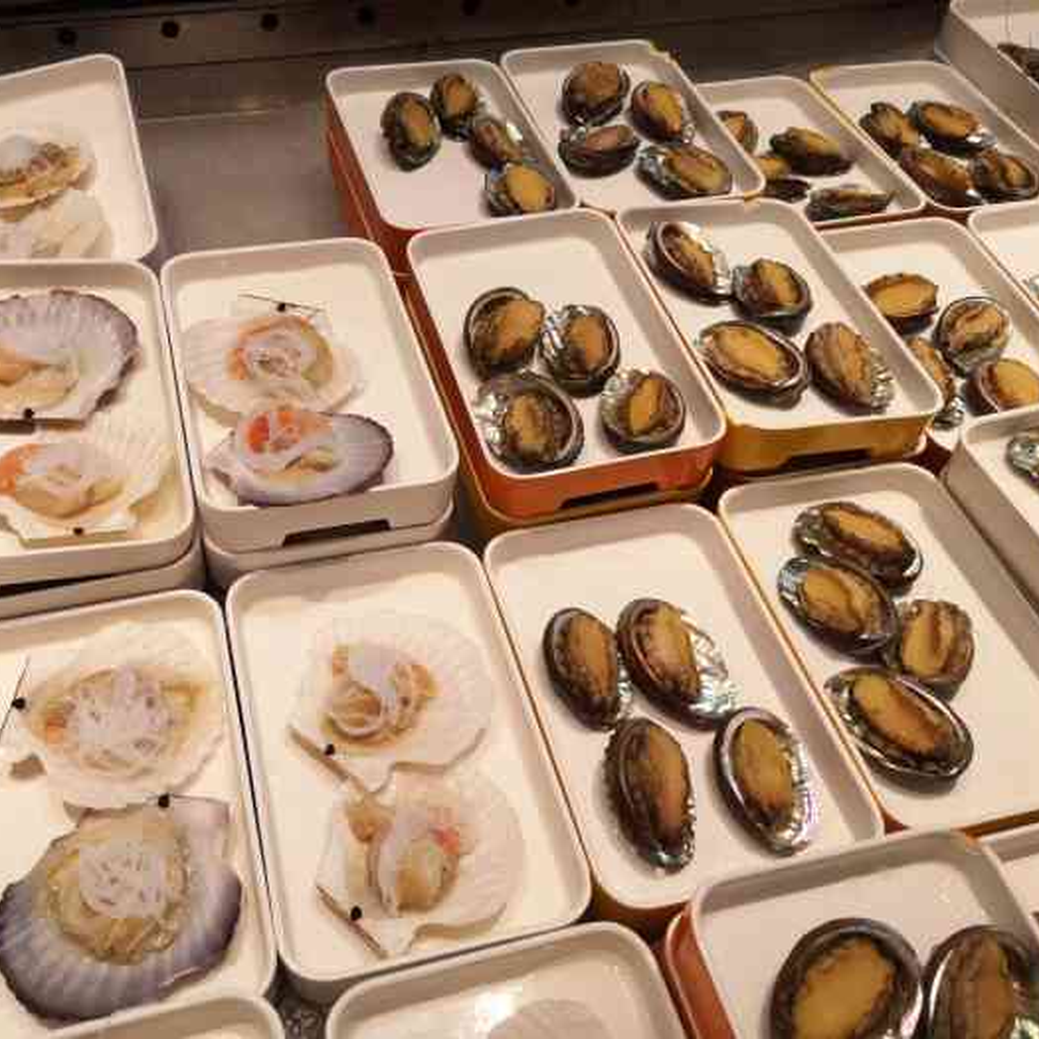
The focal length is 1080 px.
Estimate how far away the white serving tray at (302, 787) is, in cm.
54.9
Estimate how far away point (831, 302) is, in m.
0.704
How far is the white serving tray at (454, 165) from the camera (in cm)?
82.9
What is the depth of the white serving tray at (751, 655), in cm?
56.9
